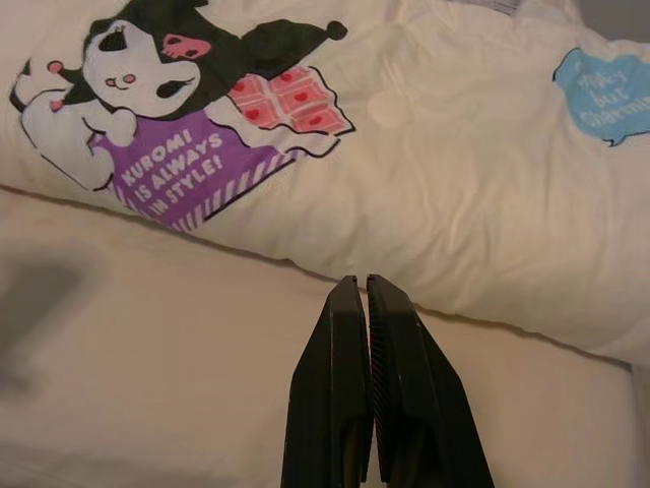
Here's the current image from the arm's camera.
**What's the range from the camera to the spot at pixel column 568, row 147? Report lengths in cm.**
Approximately 25.1 cm.

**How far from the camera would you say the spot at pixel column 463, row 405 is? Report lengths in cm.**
Around 6.9 cm.

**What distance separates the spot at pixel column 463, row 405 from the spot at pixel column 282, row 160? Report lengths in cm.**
Estimated: 22.3 cm.

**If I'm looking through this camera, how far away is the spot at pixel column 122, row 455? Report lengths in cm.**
Around 25.0 cm.

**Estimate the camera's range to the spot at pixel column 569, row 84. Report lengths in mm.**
Its depth is about 278 mm.

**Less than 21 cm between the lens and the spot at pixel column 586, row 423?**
no

